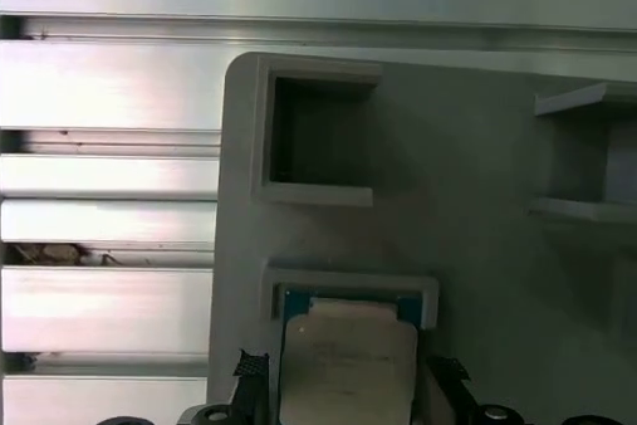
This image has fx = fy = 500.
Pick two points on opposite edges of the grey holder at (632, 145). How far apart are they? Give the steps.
Actual span ≈ 3.8 cm
Opposite edges: (618, 221), (628, 84)
Apparent span = sqrt((628 - 618)^2 + (221 - 84)^2) = 137 px
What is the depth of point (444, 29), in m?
0.176
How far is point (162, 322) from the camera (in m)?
0.178
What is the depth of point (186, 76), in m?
0.174
